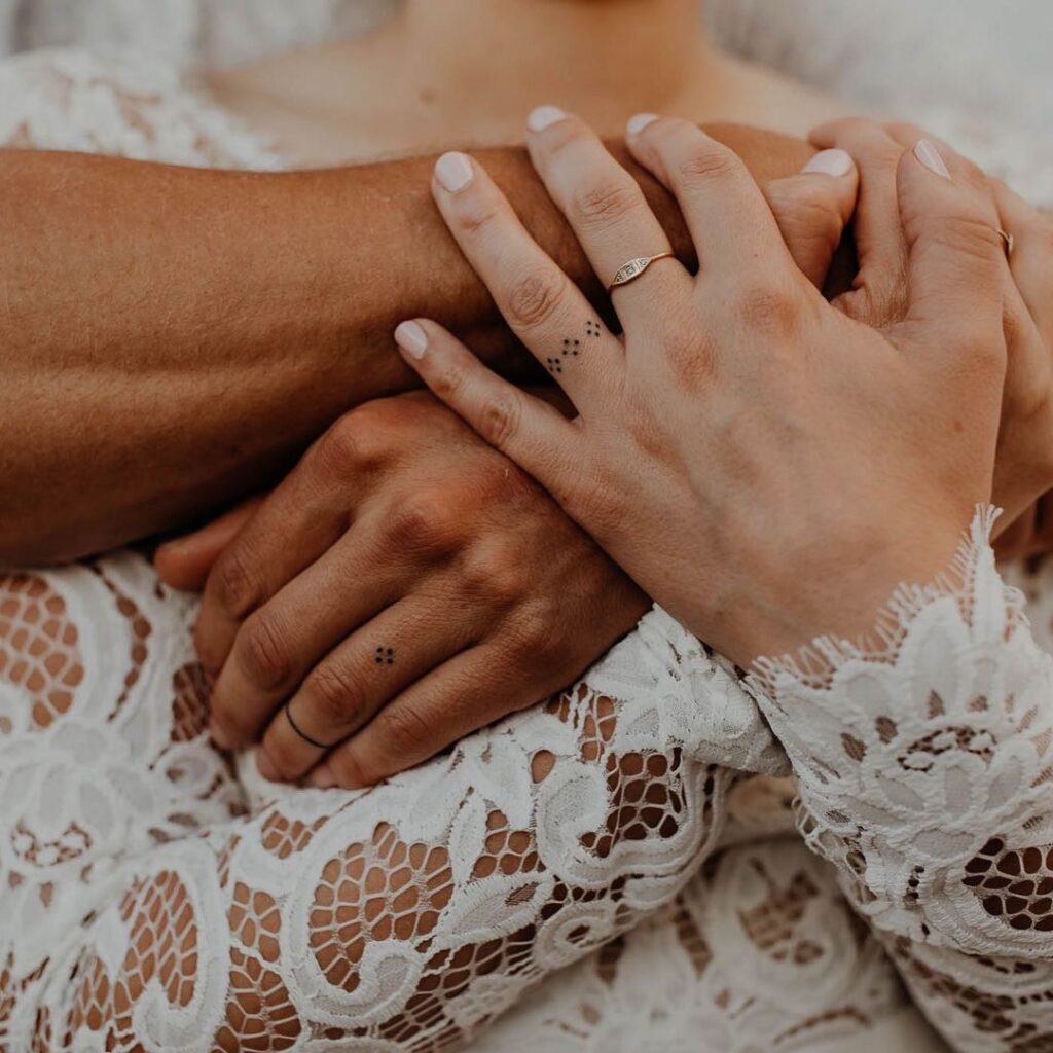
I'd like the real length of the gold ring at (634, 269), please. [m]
Approximately 0.018 m.
